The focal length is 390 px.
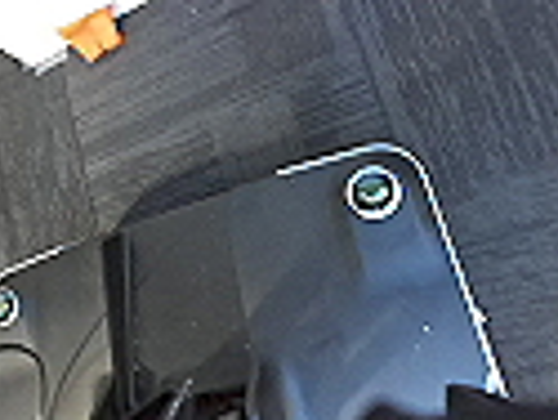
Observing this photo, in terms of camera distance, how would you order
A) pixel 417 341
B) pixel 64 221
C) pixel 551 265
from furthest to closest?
pixel 64 221, pixel 551 265, pixel 417 341

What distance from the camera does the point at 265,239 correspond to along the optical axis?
45.2 centimetres

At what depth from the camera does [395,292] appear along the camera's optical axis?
39.8 cm

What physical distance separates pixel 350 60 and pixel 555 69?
0.313 metres

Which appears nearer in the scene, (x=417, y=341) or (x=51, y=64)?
(x=417, y=341)

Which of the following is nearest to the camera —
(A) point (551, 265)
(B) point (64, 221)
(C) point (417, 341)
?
(C) point (417, 341)

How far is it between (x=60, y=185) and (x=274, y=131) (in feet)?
1.736

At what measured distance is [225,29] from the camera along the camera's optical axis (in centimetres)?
78.7

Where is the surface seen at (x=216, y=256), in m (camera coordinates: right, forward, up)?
(-0.082, 0.507, -0.062)

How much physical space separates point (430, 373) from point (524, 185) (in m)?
0.391

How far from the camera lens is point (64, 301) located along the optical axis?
525 millimetres

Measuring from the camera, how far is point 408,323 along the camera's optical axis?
1.277ft

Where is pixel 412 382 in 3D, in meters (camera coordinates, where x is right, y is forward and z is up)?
(0.128, 0.378, -0.165)

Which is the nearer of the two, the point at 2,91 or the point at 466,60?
the point at 466,60

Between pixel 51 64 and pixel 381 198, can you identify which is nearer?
pixel 381 198

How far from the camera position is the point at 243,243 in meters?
0.460

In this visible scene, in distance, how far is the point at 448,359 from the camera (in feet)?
1.224

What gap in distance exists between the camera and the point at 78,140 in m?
0.876

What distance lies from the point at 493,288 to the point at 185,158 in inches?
23.53

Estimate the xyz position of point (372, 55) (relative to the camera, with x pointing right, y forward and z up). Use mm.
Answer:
(164, 699, 272)

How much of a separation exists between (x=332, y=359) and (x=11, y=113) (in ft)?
3.250

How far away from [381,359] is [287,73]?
0.544 meters

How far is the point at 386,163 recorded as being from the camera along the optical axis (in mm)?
421
